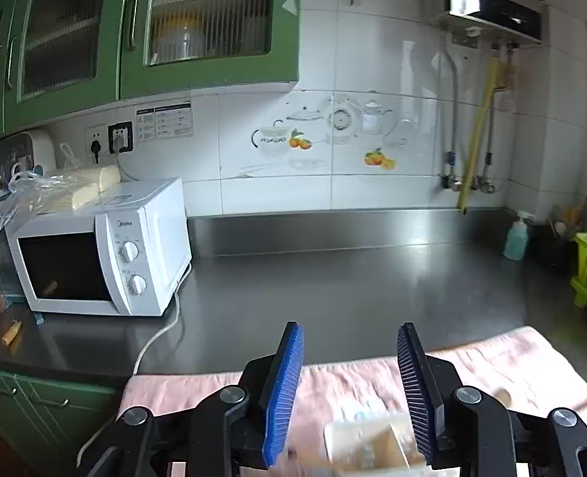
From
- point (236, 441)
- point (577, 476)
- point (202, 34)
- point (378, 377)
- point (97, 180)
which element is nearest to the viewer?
point (577, 476)

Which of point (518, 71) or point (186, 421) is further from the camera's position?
point (518, 71)

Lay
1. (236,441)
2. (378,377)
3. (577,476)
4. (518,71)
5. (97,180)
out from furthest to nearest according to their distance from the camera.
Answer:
1. (518,71)
2. (97,180)
3. (378,377)
4. (236,441)
5. (577,476)

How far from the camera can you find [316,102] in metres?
0.886

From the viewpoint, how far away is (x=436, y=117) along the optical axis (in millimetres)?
911

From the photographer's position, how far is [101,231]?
590 millimetres

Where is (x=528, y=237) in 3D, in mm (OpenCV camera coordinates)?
(757, -8, 877)

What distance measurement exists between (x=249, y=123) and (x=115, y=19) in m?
0.491

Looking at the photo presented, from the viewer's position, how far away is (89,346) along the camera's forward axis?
59.3cm

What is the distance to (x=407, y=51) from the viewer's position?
0.833 m

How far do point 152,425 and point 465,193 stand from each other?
3.685 feet

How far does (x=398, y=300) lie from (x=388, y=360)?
23.1 centimetres

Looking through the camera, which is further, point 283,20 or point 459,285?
point 459,285

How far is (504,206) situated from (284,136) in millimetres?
812

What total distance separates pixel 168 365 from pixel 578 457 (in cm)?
61.3

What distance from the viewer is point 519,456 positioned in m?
0.051

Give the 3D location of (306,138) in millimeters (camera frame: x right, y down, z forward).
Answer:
(32, -289, 924)

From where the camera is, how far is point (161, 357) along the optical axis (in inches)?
22.22

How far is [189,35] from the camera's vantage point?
2.070ft

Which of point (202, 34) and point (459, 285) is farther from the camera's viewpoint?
point (459, 285)

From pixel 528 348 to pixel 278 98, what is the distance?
871 millimetres

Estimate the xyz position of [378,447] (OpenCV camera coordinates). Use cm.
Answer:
(7.6, 20.6, 27.1)

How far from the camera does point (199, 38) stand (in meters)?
0.643
